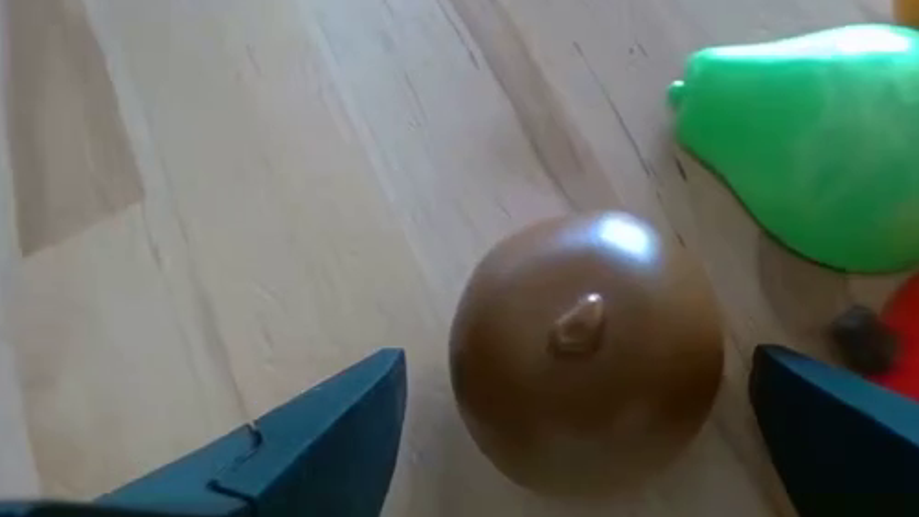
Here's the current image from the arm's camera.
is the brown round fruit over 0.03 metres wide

yes

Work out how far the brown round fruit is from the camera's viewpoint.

~0.084 metres

